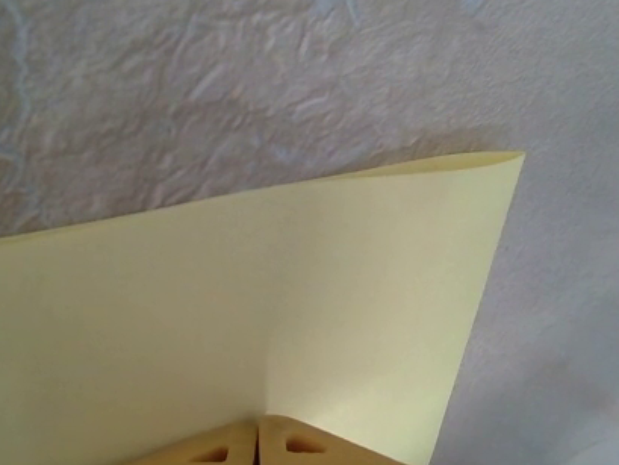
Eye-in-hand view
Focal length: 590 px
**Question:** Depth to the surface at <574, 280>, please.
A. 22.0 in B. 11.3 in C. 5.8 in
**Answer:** C. 5.8 in

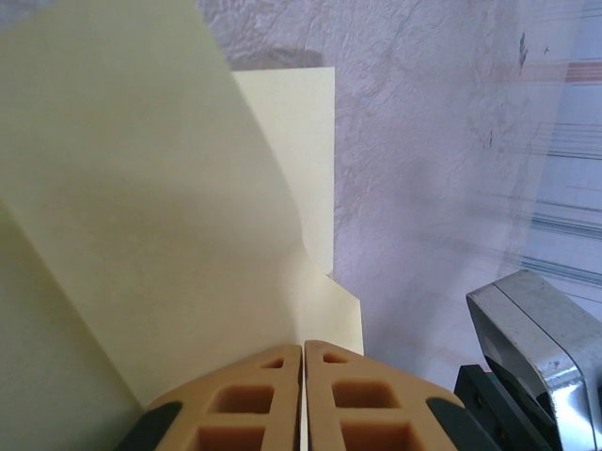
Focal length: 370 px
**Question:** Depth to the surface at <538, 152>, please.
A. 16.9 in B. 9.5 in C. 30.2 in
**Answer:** A. 16.9 in

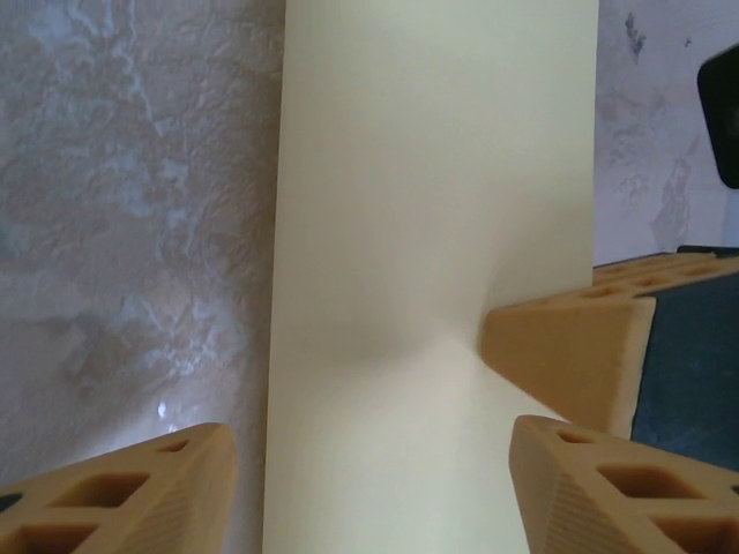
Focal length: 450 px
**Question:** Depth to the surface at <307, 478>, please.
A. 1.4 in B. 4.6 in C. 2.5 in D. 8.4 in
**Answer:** B. 4.6 in

